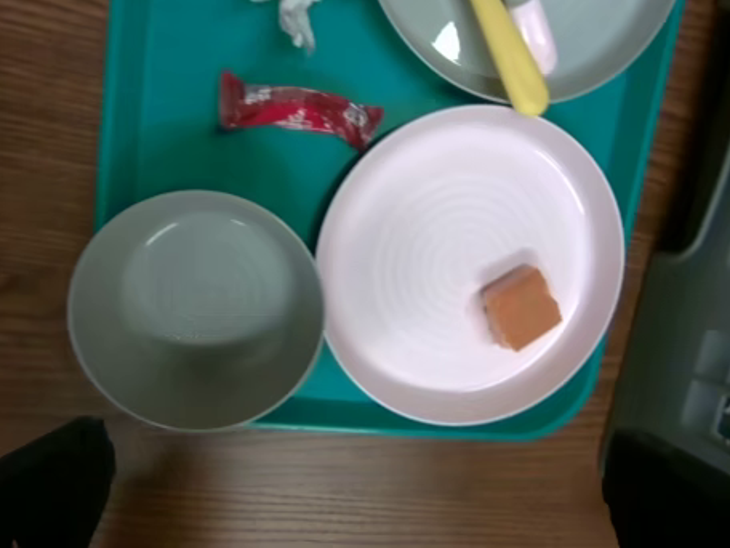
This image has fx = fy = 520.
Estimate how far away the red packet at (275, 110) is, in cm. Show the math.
Physical size: about 8.0 cm
Edges: (219, 98), (373, 131)
Size in pixels = sqrt((373 - 219)^2 + (131 - 98)^2) = 157 px
Distance = focal length * physical size / size in pixels = 520 * 8.0 / 157 = 26.5 cm
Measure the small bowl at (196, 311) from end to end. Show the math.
Physical size: about 12.0 cm
Edges: (68, 310), (324, 310)
Size in pixels = 324 - 68 = 256 px
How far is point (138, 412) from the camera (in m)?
0.252
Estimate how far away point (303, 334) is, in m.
0.279
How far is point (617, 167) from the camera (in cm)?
31.8
